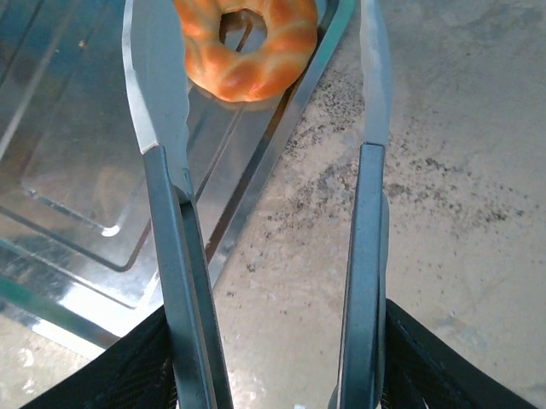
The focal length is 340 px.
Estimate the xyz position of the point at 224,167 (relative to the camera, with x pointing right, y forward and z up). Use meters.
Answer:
(-0.037, 0.257, 0.027)

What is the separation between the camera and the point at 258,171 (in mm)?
256

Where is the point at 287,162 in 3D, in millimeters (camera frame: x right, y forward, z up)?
(11, 258, 31)

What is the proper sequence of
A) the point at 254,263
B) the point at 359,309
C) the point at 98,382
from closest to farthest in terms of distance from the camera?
the point at 98,382, the point at 359,309, the point at 254,263

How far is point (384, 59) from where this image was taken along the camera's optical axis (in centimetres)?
10.9

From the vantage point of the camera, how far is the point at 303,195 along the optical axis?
0.847 ft

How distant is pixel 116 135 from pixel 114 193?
0.149 feet

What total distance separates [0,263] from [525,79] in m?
0.433

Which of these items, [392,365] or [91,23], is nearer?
[392,365]

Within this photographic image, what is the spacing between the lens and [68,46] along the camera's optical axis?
0.837 feet

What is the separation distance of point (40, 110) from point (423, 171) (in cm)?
30.0

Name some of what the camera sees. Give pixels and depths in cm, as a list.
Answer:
- doughnut (247, 47): 25.4 cm

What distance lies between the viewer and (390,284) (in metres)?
0.259

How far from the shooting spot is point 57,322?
0.834ft

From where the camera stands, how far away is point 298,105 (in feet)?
0.826

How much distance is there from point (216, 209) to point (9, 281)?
0.170 metres

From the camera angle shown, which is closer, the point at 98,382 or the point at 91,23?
the point at 98,382

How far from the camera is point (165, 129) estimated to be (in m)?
0.102
